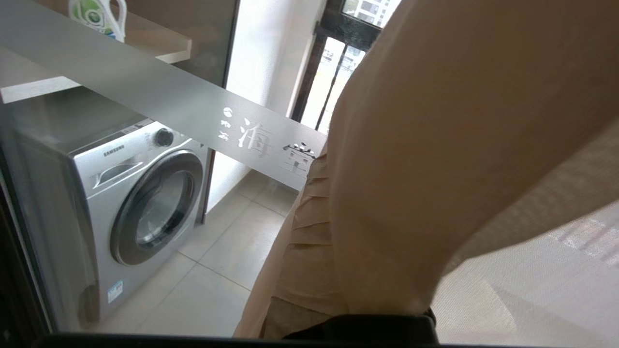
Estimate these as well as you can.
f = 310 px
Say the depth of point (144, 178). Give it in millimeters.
That's 1004 mm.
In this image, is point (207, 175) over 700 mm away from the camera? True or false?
True
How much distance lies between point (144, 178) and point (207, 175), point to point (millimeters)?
They're about 508 mm apart.
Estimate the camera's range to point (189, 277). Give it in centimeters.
Its depth is about 148.7 cm.
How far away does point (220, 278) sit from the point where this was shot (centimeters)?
It's about 153.0 cm away.
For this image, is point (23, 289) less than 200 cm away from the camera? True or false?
True
